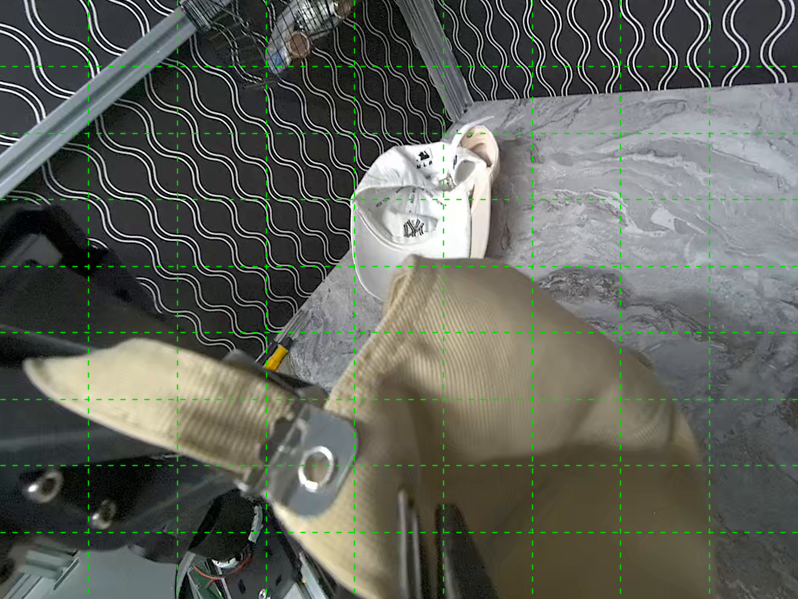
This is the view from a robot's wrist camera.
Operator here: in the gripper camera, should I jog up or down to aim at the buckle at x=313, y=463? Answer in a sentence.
To be aimed dead at the buckle at x=313, y=463, I should move in my camera view up.
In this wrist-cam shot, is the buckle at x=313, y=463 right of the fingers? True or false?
False
